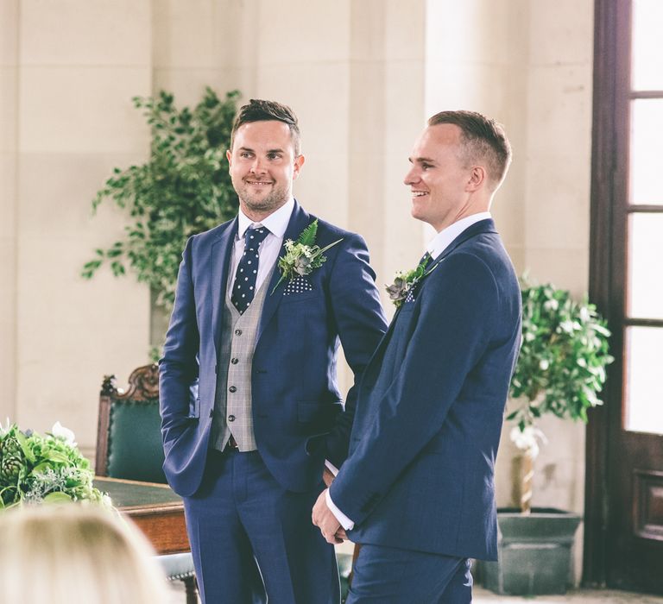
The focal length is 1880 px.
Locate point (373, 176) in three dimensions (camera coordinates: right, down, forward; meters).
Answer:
(0.19, -0.56, 8.44)

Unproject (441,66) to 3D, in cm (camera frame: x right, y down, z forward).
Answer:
(49, -104, 829)

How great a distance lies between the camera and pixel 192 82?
30.2 feet

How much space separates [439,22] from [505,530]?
88.3 inches

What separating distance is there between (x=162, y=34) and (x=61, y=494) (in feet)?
18.3

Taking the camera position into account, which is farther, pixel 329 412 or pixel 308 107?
pixel 308 107

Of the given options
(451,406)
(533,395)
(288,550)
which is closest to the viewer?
(451,406)

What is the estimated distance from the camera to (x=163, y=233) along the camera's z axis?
879cm

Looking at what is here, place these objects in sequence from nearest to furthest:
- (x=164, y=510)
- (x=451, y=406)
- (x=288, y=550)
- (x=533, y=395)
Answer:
(x=451, y=406) < (x=288, y=550) < (x=164, y=510) < (x=533, y=395)

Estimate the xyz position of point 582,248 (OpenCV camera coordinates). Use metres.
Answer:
(1.15, -0.24, 8.59)

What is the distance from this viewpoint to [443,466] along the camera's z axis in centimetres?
373

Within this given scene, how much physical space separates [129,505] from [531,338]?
2.90 meters

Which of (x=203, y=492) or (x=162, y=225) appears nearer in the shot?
(x=203, y=492)

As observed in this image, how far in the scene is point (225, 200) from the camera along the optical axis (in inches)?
346

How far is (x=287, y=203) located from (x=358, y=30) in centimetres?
365

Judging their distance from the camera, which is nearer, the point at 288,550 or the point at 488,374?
the point at 488,374

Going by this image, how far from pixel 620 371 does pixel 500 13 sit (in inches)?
67.4

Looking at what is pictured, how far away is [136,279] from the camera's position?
352 inches

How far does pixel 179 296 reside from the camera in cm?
506

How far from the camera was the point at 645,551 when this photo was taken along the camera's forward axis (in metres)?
8.38

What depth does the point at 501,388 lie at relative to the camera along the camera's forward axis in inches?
150

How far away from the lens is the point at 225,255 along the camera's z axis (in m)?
4.86

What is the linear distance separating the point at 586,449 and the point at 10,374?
278 cm
